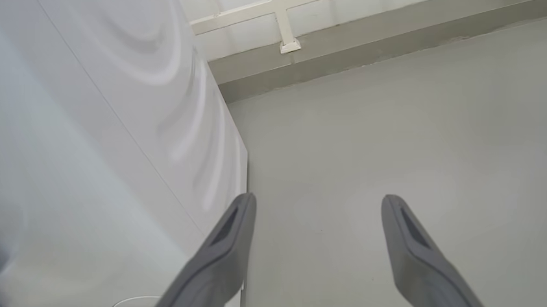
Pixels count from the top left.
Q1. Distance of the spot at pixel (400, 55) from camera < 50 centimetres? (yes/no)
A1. no

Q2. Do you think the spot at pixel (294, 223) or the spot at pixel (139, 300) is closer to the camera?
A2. the spot at pixel (139, 300)

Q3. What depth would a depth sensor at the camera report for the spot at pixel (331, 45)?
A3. approx. 112.4 centimetres

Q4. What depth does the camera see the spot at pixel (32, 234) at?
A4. approx. 34.9 centimetres

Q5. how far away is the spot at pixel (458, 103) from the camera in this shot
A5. approx. 77.7 centimetres

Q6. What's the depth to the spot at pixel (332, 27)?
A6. approx. 127.1 centimetres

